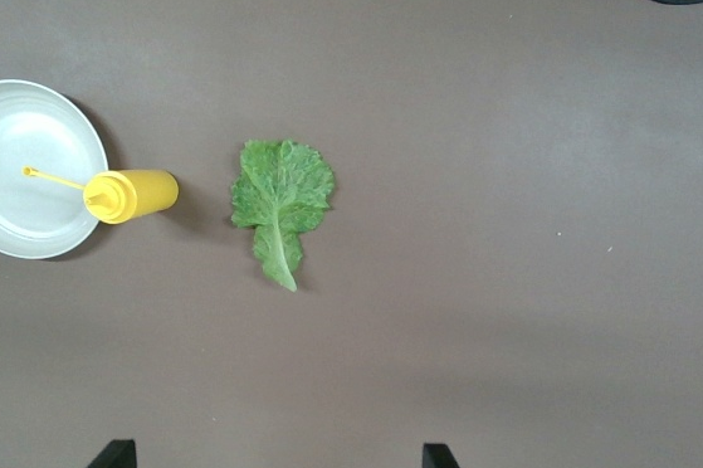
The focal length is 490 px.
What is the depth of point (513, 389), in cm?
62.0
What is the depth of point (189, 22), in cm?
53.5
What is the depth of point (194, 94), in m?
0.552
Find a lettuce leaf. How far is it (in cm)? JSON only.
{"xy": [283, 186], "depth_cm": 56.0}
